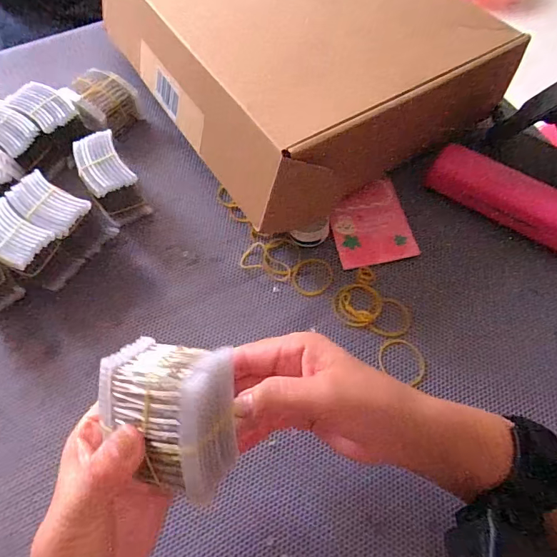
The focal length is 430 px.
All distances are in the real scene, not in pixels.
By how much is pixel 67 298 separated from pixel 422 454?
305 millimetres

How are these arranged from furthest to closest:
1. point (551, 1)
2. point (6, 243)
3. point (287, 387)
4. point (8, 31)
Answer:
point (551, 1), point (8, 31), point (6, 243), point (287, 387)

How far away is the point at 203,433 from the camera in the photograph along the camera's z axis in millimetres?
194

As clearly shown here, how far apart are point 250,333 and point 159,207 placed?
0.15 meters

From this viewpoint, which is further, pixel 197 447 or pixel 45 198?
pixel 45 198

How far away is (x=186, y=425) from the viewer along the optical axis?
187mm

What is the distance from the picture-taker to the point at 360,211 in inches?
15.55

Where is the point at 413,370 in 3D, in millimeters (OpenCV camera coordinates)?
(106, 73, 336)

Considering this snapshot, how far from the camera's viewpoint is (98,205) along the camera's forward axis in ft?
1.29

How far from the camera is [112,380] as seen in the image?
0.20m

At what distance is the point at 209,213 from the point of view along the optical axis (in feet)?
1.32

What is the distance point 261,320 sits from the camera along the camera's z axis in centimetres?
35.8

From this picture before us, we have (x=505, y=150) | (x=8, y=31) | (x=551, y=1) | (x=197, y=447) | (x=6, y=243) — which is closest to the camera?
(x=197, y=447)

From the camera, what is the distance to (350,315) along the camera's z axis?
13.95 inches

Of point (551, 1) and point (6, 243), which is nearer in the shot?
point (6, 243)

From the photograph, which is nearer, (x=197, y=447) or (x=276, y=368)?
(x=197, y=447)

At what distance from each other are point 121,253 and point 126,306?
0.168ft

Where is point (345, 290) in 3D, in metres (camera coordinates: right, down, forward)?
(0.057, 0.011, 0.363)

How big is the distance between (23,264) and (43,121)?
147 mm

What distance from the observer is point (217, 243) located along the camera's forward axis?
39.1cm

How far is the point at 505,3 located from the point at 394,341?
61.59 inches

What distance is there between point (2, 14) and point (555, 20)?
141.7 centimetres

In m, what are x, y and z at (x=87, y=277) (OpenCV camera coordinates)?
(-0.169, -0.001, 0.378)
